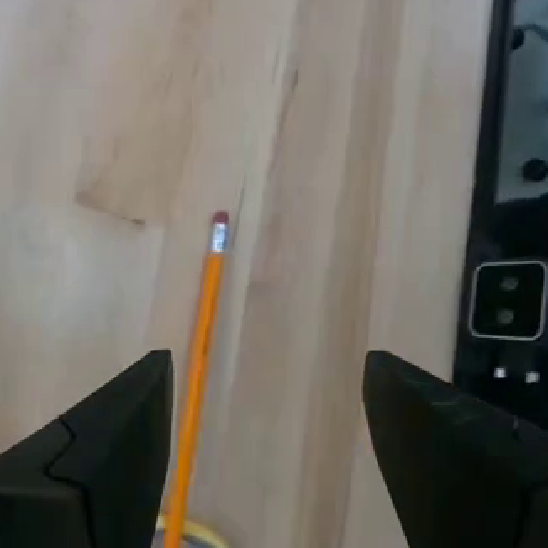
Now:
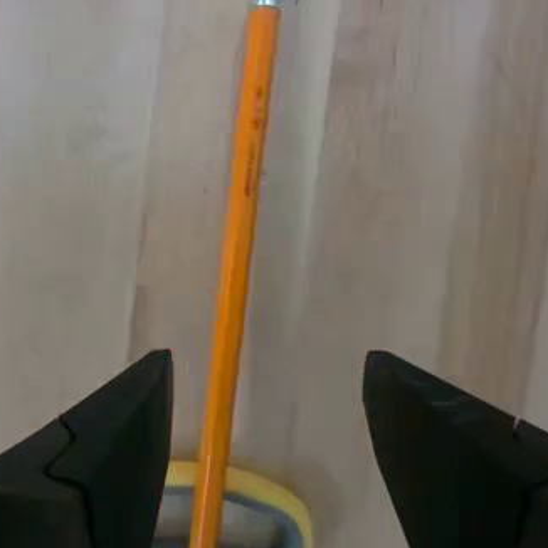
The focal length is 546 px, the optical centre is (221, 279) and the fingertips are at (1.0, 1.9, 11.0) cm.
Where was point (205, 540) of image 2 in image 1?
out of view
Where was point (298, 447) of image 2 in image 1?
[222, 506]
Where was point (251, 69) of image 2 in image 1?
[207, 287]
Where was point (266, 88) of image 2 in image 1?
[215, 296]
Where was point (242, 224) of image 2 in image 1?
[199, 369]
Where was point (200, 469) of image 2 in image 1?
[169, 518]
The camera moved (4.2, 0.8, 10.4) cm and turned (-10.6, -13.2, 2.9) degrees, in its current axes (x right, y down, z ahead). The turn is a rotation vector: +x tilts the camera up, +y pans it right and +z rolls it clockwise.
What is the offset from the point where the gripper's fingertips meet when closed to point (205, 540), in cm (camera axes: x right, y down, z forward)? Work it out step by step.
Match in image 1: out of view, so can't triangulate
Depth ≈ 13.8 cm
Right of the camera = (x - centre x) * depth / focal length = (205 - 221) * 13.8 / 546 = -0.4 cm
Down from the camera = (y - centre y) * depth / focal length = (540 - 279) * 13.8 / 546 = 6.6 cm
Offset = (right, down, depth) - fingertips = (-0.4, 6.6, 13.8) - (1.0, 1.9, 11.0) = (-1.4, 4.7, 2.8) cm
Between the fingers? no
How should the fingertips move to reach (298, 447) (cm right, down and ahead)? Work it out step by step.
Match in image 1: (222, 506)
Lens distortion: small
With the camera's turn undone = (222, 506) rotated by (10.6, 13.2, -2.9) degrees = (355, 396)
Parallax in x = 355 - 298 = 57 px
Pixels from centre = 355 - 221 = 134 px
Depth = (focal length * move right - pixels from centre * move ahead) / parallax = (546 * 4.2 - 134 * 10.4) / 57 = (2293.2 - 1393.6) / 57 = 899.6 / 57 = 15.8 cm
Right of the camera = (x - centre x) * depth / focal length = (298 - 221) * 15.8 / 546 = 2.2 cm
Down from the camera = (y - centre y) * depth / focal length = (447 - 279) * 15.8 / 546 = 4.9 cm
Offset = (right, down, depth) - fingertips = (2.2, 4.9, 15.8) - (1.0, 1.9, 11.0) = (1.2, 3.0, 4.8) cm
Between the fingers? no
